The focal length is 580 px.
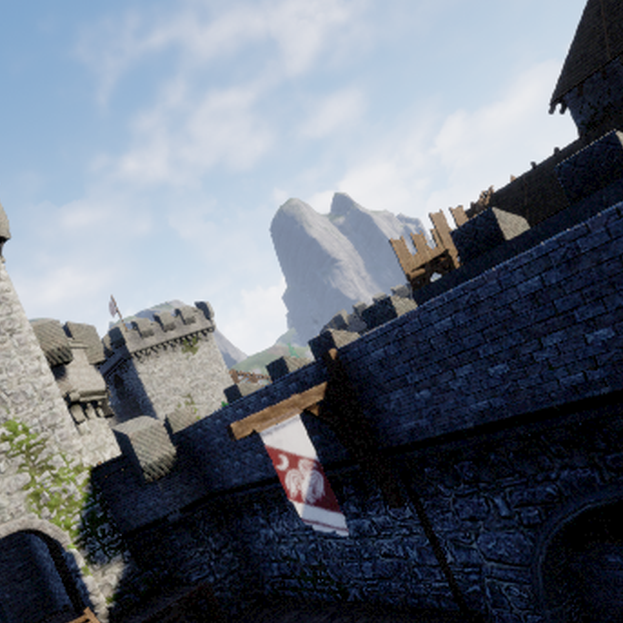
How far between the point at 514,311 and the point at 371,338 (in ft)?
11.1

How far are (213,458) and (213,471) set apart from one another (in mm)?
572

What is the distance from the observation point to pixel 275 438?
38.3ft

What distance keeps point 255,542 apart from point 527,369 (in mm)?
13209

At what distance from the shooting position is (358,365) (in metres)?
13.3

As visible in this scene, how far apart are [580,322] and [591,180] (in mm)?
4943

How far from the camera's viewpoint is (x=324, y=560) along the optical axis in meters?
17.0

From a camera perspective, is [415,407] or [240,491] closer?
[415,407]

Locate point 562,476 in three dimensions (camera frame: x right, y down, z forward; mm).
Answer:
(4674, 3160, 10830)

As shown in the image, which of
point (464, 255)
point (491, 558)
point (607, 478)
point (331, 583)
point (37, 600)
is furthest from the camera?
point (37, 600)

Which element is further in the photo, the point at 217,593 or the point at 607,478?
the point at 217,593

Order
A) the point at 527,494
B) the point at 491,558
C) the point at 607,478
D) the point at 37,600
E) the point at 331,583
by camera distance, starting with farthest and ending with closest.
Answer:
the point at 37,600
the point at 331,583
the point at 491,558
the point at 527,494
the point at 607,478

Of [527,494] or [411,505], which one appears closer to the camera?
[527,494]

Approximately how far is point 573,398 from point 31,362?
677 inches

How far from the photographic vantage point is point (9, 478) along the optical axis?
58.4ft

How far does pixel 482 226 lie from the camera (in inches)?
601

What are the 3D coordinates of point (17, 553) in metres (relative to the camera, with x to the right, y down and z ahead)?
(-12.94, 10.65, 23.41)

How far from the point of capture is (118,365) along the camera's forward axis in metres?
57.1

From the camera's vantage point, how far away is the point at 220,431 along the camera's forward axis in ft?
60.9

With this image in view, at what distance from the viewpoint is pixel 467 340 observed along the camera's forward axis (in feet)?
36.5

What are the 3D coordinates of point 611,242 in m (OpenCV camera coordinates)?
(4.33, -0.90, 9.04)

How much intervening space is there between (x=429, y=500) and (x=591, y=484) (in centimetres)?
390

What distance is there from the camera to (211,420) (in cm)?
1882
